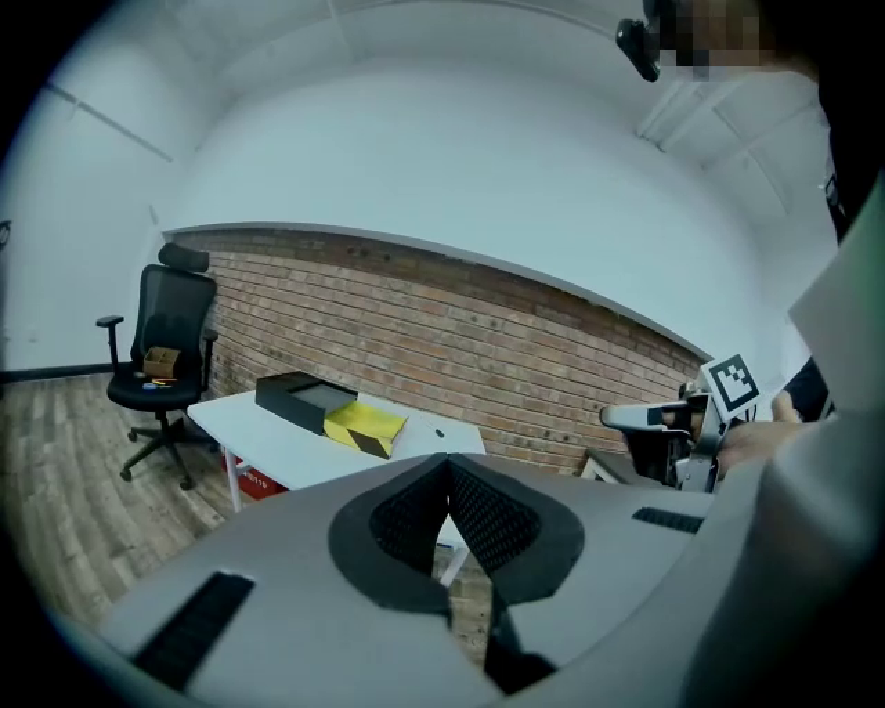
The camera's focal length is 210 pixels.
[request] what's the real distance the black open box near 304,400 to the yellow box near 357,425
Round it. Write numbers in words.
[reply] Seventeen centimetres
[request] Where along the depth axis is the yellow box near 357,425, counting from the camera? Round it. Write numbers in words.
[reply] Sixty centimetres
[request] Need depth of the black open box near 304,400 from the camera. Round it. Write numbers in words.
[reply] Fifty-one centimetres
